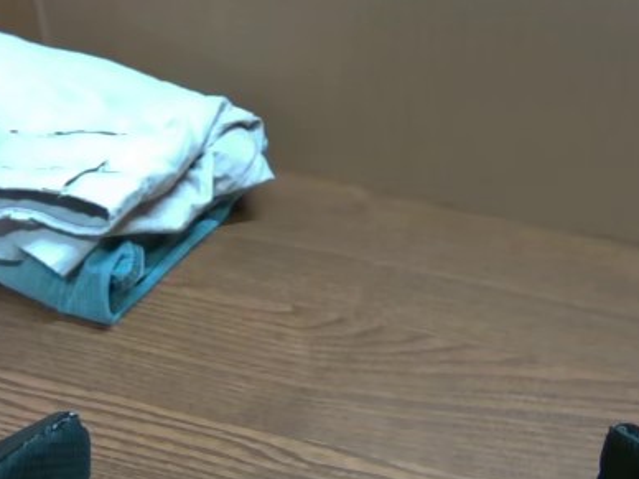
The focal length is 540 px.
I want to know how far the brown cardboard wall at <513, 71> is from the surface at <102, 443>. approx. 47.5 cm
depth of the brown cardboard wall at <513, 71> approx. 52.3 cm
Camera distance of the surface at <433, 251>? approx. 51.4 cm
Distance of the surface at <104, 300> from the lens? approx. 34.5 cm
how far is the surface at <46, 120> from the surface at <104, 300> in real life approx. 18.1 cm
